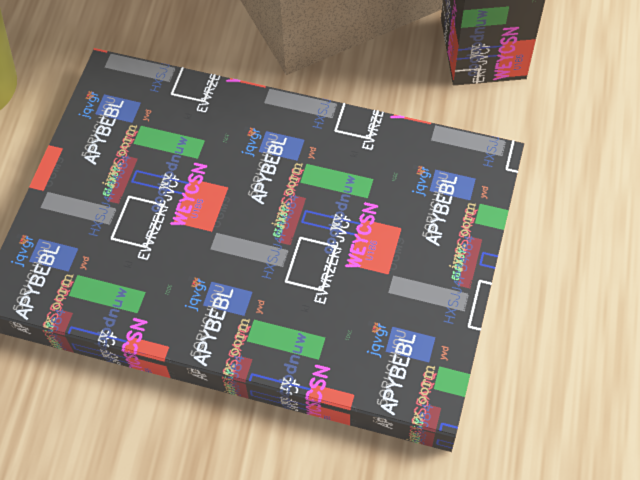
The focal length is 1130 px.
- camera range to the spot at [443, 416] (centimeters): 48.1
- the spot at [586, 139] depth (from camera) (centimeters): 57.1
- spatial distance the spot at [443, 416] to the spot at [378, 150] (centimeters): 13.7
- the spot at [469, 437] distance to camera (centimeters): 49.9
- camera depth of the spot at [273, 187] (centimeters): 53.7
